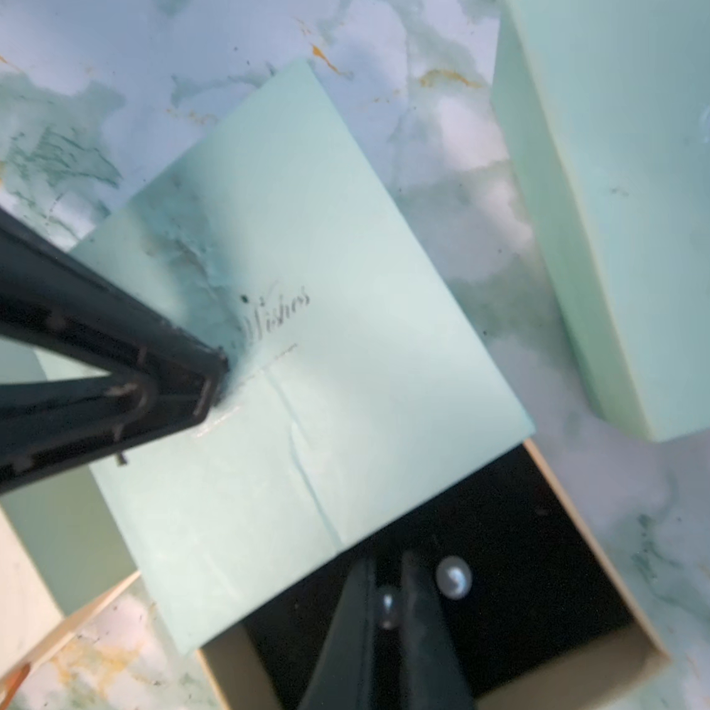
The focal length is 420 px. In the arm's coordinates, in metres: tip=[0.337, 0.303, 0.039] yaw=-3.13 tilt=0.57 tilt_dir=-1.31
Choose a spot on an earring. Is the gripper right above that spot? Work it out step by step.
Earring: pixel (387, 608)
Spot straight below the gripper: (373, 582)
Error right in the image ≈ 0.005 m
Error up in the image ≈ 0.003 m
Image right, in the arm's axes = (cos(yaw), sin(yaw)) = (cos(-3.13), sin(-3.13)) = (-1.000, -0.012)
Image up, in the arm's axes = (-sin(yaw), cos(yaw)) = (0.012, -1.000)
Move = error right * image right + error up * image up = 0.005 * (-1.000, -0.012) + 0.003 * (0.012, -1.000) = (-0.005, -0.003) m
New position = tip + move = (0.337, 0.303) + (-0.005, -0.003) = (0.332, 0.300) m
Length of the move = sqrt((-0.005)^2 + (-0.003)^2) = 0.006 m
Lined up (within 0.02 m)? 0.006 < 0.02, so yes
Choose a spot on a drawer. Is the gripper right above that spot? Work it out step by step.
Drawer: pixel (593, 676)
Spot straight below the gripper: (373, 582)
Error right in the image ≈ 0.044 m
Error up in the image ≈ -0.012 m
Image right, in the arm's axes = (cos(yaw), sin(yaw)) = (cos(-3.13), sin(-3.13)) = (-1.000, -0.012)
Image up, in the arm's axes = (-sin(yaw), cos(yaw)) = (0.012, -1.000)
Move = error right * image right + error up * image up = 0.044 * (-1.000, -0.012) + (-0.012) * (0.012, -1.000) = (-0.044, 0.011) m
New position = tip + move = (0.337, 0.303) + (-0.044, 0.011) = (0.293, 0.314) m
Length of the move = sqrt((-0.044)^2 + 0.011^2) = 0.045 m
Lined up (within 0.02 m)? 0.045 >= 0.02, so no
